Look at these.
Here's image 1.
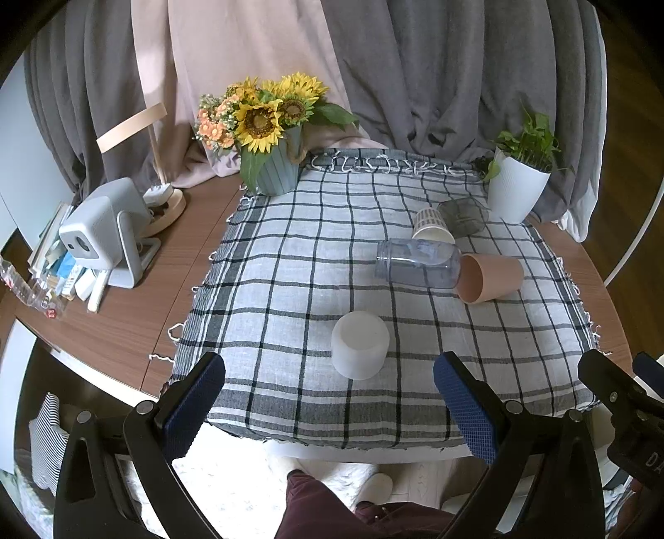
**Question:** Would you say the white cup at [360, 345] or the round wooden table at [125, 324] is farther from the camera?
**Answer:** the round wooden table

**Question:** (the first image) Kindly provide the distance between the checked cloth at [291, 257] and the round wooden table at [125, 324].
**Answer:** about 33.8 centimeters

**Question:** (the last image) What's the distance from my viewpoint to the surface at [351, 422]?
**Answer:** about 25.7 centimeters

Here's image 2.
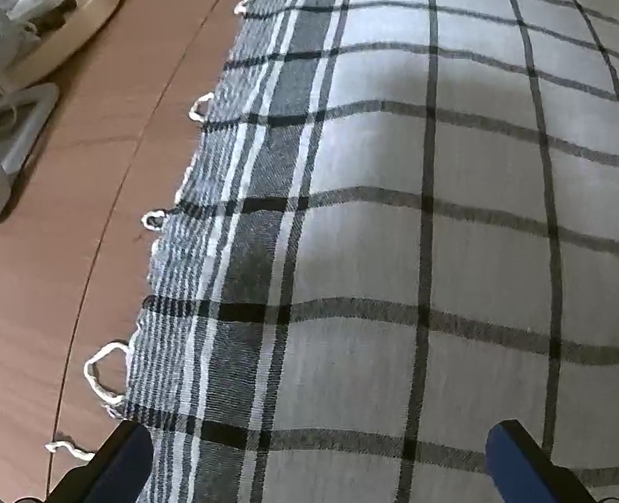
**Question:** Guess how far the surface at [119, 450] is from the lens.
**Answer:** about 8.1 centimeters

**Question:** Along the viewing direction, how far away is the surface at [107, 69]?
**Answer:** about 28.8 centimeters

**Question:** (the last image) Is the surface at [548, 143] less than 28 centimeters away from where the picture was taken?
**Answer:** yes

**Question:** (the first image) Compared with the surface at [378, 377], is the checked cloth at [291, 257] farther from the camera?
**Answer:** yes

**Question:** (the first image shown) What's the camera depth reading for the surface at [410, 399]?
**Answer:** about 26.8 centimeters

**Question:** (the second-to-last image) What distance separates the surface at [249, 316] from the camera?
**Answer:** about 35.3 centimeters

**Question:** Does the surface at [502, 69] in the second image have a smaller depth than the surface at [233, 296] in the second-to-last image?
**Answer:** yes

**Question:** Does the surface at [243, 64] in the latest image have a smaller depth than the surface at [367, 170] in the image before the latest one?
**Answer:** yes

